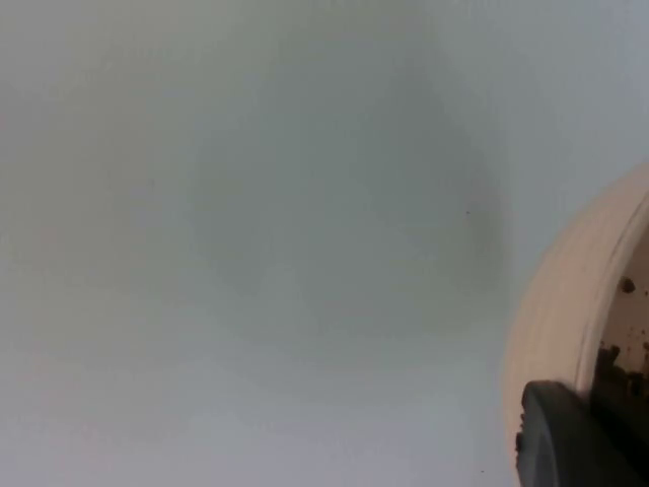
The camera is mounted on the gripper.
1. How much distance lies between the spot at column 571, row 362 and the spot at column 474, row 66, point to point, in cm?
about 22.4 cm
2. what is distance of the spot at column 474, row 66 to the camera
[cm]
about 30.9 cm
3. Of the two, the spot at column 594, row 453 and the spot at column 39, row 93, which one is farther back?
the spot at column 39, row 93
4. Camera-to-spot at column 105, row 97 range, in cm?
about 25.6 cm
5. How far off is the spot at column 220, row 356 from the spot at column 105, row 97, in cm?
about 11.6 cm
